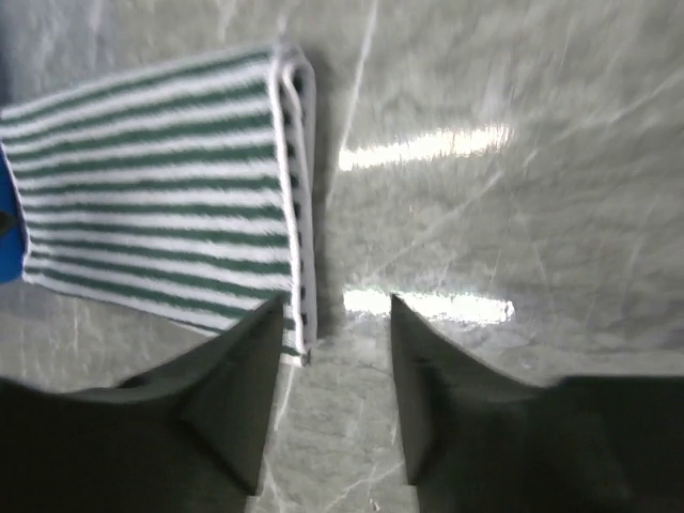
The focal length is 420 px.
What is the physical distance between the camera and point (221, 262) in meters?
0.262

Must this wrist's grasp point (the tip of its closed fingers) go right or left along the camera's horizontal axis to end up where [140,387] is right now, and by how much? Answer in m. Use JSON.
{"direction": "left", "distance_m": 0.030}

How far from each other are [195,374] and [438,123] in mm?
157

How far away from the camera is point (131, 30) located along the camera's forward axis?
12.06 inches

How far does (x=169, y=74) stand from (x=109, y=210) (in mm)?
129

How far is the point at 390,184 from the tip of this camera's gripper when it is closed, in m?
0.086

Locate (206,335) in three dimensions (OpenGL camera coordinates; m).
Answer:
(-0.109, -0.061, -0.318)

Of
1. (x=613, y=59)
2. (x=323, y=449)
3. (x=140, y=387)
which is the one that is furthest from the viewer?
(x=323, y=449)

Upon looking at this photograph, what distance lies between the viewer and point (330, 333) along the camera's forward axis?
0.817ft

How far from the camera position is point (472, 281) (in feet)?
0.645

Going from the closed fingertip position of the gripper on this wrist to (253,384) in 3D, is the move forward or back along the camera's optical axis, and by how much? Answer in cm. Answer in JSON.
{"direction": "back", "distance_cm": 4.2}

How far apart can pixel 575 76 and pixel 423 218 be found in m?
0.085

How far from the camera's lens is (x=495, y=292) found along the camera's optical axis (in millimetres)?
192

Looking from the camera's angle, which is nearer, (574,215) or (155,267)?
(574,215)

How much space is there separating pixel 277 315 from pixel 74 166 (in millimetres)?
300

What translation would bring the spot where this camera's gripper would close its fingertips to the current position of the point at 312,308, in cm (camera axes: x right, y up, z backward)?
(-1.6, -1.3, -9.3)

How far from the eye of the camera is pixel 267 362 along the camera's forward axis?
0.405 feet

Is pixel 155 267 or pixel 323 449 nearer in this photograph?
pixel 323 449

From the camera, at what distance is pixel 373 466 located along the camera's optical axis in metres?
0.248

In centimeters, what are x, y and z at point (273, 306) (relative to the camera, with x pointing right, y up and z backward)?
(-2.4, -1.6, -13.1)

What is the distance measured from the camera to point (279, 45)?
211mm

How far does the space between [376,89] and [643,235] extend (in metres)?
0.133

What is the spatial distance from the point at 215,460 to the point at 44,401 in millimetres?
46

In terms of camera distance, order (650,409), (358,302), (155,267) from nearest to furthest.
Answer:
1. (650,409)
2. (358,302)
3. (155,267)

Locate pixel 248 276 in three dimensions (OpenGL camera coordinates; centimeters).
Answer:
(-6.1, -1.3, -25.2)

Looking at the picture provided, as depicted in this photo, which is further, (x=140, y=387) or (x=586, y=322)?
(x=586, y=322)

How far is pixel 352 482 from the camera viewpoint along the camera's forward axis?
259 mm
